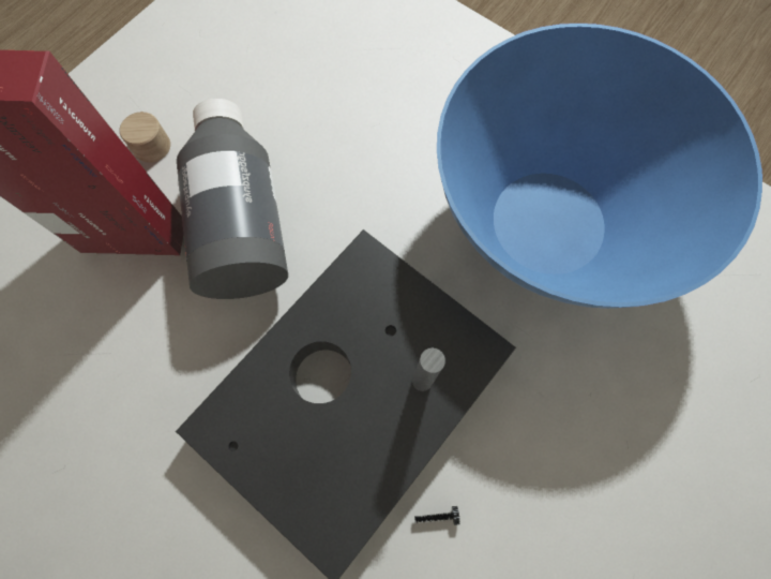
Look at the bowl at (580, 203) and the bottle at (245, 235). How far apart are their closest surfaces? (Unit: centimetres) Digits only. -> 10
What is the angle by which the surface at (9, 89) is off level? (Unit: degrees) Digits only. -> 0
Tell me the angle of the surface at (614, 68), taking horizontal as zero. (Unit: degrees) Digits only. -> 69
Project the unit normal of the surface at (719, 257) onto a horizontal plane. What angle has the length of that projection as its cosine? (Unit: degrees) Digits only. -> 14
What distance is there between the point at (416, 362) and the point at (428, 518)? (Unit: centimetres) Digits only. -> 8
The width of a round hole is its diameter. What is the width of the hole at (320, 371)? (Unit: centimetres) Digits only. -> 3
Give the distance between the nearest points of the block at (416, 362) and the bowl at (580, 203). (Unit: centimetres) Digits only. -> 3
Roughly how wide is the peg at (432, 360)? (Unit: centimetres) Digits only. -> 1
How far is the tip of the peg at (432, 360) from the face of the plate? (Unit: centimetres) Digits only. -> 6
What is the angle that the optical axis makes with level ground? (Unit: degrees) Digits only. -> 72
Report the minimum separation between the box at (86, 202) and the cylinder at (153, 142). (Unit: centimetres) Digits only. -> 4
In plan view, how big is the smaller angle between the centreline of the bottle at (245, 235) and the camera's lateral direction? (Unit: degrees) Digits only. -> 78
